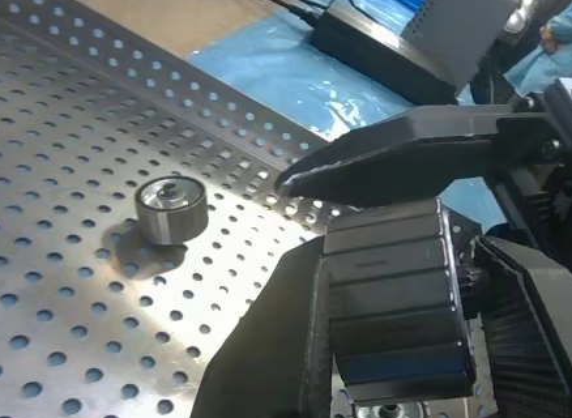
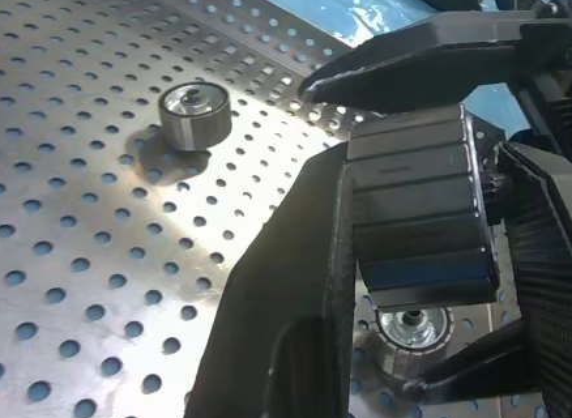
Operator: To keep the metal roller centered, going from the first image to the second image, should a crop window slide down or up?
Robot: up
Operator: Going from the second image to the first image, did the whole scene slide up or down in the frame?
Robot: down
